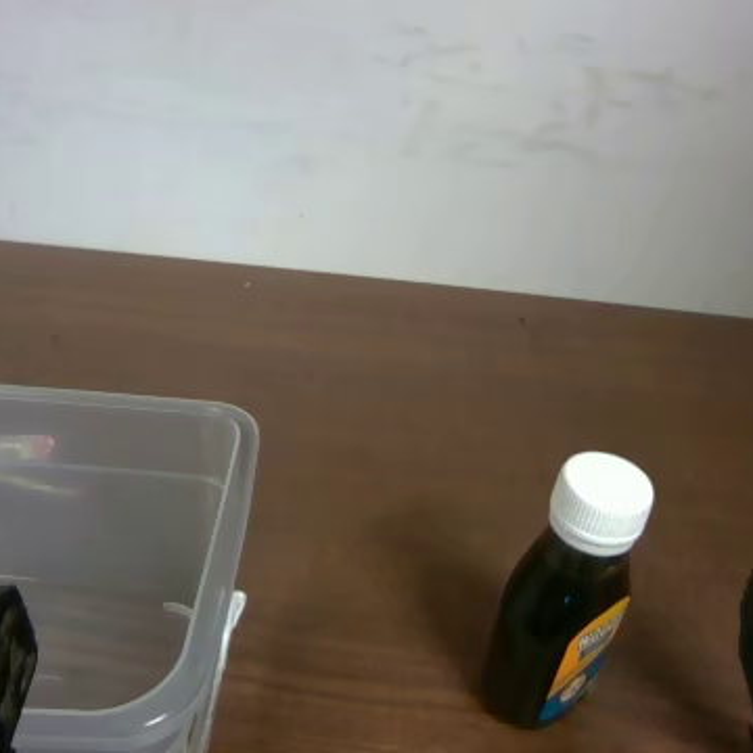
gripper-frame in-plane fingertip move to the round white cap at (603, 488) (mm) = right by 77; down by 50
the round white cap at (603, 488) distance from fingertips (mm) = 141
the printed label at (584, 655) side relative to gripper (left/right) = right
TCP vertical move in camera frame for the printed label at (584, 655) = down
